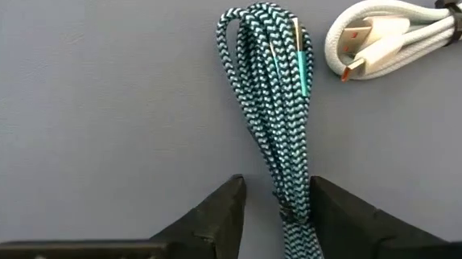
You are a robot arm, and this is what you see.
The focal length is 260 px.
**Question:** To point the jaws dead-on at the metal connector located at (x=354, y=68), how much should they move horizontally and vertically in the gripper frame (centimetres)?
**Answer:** Go 2.8 centimetres right and 4.7 centimetres up.

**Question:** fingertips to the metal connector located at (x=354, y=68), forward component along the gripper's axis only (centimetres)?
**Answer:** Around 0.6 centimetres forward.

